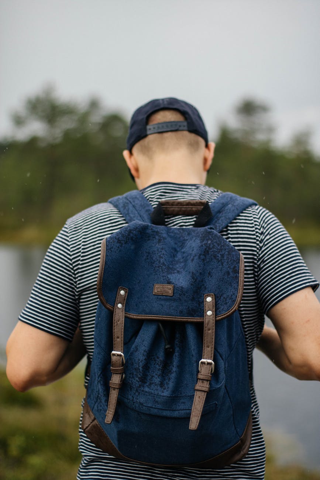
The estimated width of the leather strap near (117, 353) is 0.019 m.
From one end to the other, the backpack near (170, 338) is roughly 0.435 m.
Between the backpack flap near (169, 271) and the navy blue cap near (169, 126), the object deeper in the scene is the navy blue cap.
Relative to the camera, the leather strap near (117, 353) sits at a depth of 0.982 m.
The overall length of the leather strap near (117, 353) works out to 0.224 m.
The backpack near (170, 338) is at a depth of 0.983 m.
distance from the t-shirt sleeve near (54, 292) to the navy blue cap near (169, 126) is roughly 0.407 m
